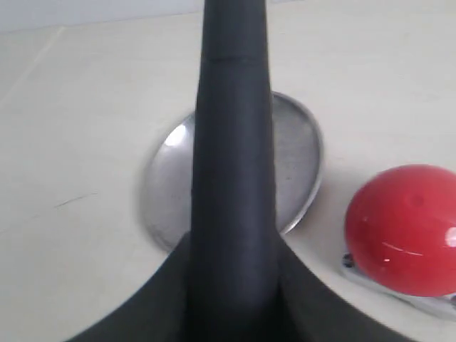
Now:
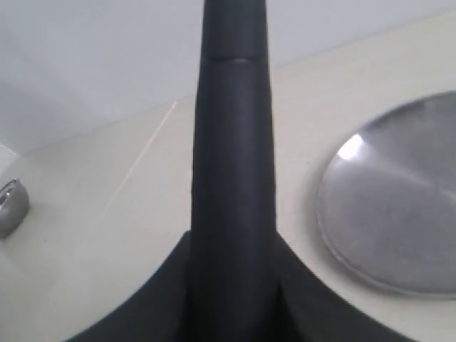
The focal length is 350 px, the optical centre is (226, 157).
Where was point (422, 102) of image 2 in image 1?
hidden
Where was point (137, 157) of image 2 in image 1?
[9, 84]
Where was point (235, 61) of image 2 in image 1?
moved
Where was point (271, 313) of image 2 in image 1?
on the gripper
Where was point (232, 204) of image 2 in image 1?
moved
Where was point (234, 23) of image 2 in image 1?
moved
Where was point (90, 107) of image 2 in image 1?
out of view
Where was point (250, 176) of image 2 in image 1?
moved
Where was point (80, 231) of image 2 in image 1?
out of view
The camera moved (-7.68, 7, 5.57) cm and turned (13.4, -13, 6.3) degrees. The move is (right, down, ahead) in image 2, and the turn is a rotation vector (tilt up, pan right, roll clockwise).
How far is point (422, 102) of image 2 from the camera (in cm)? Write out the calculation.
Match in image 1: hidden, so can't triangulate
Depth ≈ 35.2 cm
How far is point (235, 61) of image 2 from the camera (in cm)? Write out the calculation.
Match in image 1: it moved, so can't triangulate
Depth ≈ 8.5 cm
